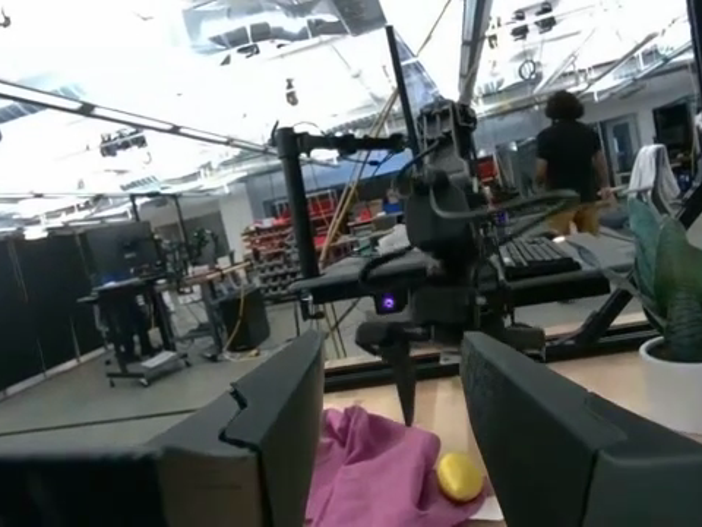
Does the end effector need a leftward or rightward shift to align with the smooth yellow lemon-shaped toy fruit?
right
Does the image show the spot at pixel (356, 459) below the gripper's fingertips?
yes
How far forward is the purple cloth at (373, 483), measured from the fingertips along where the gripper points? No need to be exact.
27cm
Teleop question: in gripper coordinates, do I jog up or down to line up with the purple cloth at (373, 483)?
down
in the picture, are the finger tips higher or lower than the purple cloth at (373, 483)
higher
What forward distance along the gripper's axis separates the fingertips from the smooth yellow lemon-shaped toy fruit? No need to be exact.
23cm
